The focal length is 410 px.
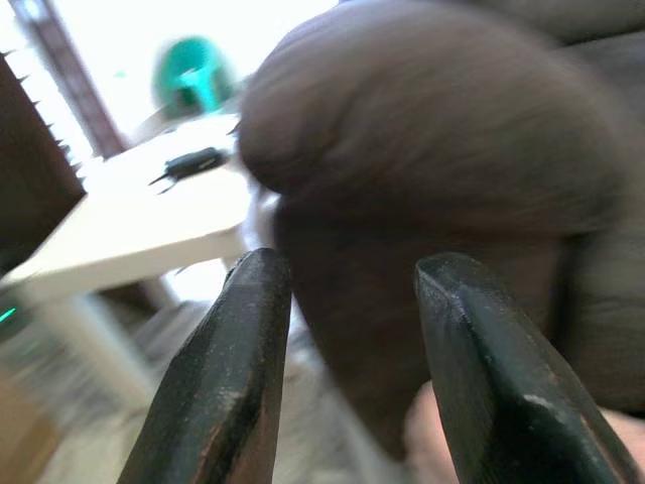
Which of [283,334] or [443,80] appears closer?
[283,334]

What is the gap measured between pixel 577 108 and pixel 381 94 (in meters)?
0.115

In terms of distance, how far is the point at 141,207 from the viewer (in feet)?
2.330

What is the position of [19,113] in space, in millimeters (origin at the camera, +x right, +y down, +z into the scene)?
(-589, -239, 780)

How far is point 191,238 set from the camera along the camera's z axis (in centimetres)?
57.7

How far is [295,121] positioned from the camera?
9.07 inches

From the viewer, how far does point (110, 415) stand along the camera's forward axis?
2.649 ft

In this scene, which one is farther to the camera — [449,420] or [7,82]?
[7,82]

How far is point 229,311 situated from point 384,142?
17.8 centimetres

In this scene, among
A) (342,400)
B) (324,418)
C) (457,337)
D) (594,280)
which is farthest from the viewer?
(324,418)

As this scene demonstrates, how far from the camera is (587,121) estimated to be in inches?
9.20

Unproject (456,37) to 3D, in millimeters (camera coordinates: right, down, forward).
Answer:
(77, -118, 240)

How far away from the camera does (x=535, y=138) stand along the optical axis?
223mm

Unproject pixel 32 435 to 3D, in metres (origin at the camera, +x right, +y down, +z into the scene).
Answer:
(-0.546, 0.368, 0.754)

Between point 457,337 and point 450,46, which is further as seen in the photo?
point 450,46

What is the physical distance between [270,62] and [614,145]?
0.706ft

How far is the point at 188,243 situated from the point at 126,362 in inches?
13.30

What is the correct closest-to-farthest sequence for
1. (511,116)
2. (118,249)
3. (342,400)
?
(511,116), (342,400), (118,249)

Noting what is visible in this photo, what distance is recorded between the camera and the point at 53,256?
63.1 cm

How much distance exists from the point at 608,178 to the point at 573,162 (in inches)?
1.33

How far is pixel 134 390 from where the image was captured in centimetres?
77.4

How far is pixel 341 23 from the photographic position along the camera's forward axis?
0.260 meters

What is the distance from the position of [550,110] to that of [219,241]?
45.7cm
